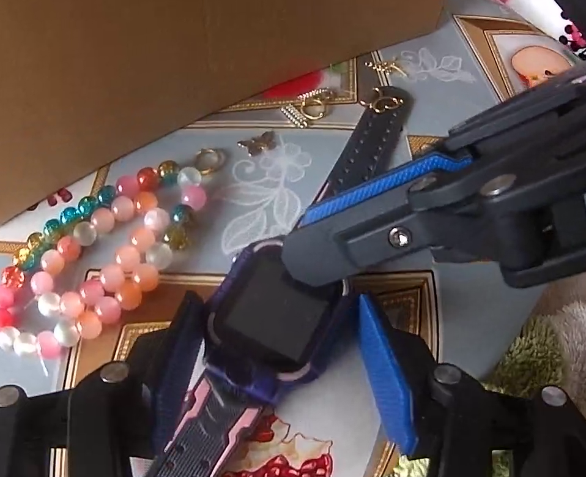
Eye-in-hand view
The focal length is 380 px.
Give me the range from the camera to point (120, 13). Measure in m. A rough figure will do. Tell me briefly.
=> Approximately 0.11 metres.
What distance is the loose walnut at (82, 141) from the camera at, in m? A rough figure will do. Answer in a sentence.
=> The camera can't see the loose walnut from here.
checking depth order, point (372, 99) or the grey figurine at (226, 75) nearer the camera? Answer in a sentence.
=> I can't tell, because I don't see any grey figurine.
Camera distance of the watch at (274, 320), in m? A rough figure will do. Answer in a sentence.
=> The camera is 0.12 metres from the watch at (274, 320).
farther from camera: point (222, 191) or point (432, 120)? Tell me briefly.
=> point (432, 120)
